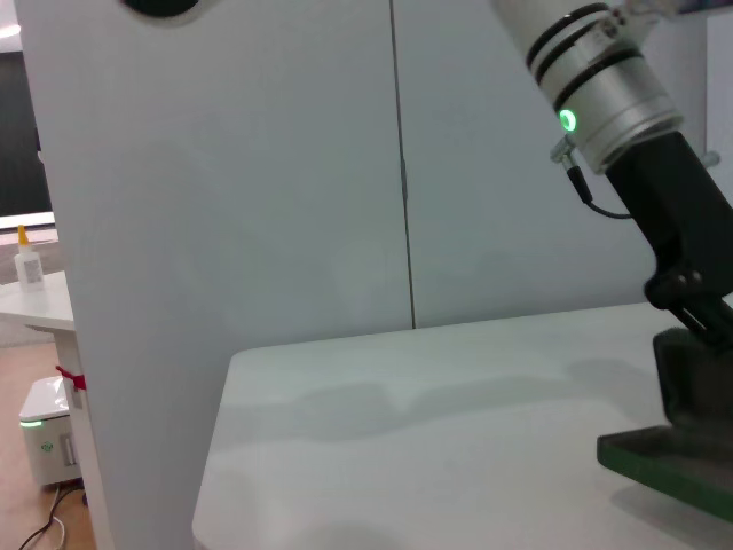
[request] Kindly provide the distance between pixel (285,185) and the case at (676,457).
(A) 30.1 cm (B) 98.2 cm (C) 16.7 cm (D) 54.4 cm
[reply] D
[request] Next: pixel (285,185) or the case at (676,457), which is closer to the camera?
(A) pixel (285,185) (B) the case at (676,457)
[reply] B
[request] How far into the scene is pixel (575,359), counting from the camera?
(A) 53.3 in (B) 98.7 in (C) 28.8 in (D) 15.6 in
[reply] C
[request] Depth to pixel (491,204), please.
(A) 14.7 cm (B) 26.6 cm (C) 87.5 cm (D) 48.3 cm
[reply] C
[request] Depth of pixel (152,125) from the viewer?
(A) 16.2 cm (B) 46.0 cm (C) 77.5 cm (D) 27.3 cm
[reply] C
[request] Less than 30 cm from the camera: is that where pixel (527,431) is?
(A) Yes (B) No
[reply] B
